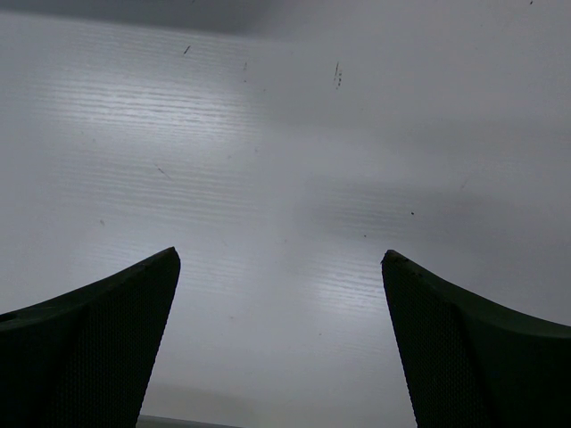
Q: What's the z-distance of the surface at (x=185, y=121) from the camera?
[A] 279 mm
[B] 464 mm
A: [A] 279 mm
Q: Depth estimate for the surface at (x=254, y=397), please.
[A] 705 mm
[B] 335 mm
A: [B] 335 mm
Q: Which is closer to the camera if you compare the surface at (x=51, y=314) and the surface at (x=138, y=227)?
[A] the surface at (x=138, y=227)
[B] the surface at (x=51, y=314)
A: [B] the surface at (x=51, y=314)
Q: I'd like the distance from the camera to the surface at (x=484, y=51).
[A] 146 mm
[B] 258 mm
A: [B] 258 mm
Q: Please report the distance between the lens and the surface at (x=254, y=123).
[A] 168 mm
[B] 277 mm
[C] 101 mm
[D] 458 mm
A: [B] 277 mm
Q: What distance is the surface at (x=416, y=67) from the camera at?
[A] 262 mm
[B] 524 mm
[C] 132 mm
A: [A] 262 mm
